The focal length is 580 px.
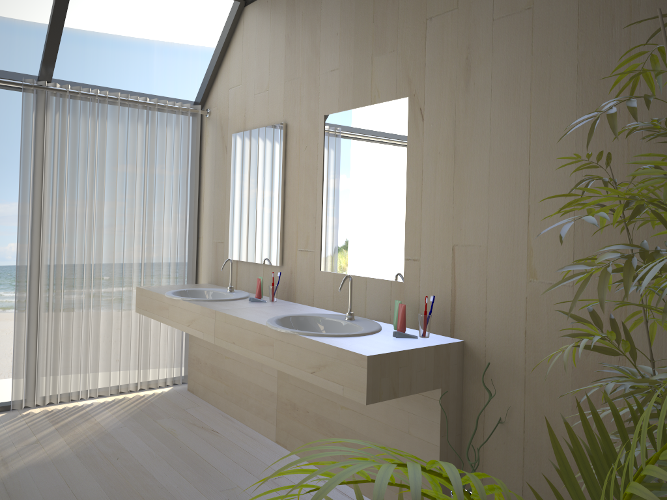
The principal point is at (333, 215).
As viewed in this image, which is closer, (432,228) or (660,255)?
(660,255)

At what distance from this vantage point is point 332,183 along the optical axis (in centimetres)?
313

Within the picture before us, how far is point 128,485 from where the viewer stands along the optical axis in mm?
2684

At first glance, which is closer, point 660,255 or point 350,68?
point 660,255

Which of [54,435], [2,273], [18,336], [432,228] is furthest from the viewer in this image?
[2,273]

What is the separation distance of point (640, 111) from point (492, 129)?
57cm

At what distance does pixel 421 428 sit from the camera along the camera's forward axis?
7.81 ft

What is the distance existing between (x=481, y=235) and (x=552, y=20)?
851mm

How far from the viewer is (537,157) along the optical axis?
2142mm

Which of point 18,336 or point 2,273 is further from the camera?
point 2,273

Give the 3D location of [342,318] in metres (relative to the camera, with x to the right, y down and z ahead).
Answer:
(0.04, 0.50, 2.79)

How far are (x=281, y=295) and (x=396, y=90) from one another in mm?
1448

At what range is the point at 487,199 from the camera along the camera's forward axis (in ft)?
7.60

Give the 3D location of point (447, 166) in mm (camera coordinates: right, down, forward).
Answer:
(491, -212, 2488)

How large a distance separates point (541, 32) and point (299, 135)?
160cm

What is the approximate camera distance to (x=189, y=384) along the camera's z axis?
164 inches

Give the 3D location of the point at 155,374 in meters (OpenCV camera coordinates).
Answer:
(-1.27, 1.14, 4.13)

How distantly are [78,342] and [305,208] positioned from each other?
5.99ft

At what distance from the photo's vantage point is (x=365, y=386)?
2.06 metres

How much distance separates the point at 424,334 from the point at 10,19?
13.4m

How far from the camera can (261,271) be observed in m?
3.68

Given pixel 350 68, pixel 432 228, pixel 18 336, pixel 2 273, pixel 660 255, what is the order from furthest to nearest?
pixel 2 273 → pixel 18 336 → pixel 350 68 → pixel 432 228 → pixel 660 255

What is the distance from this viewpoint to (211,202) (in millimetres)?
4287
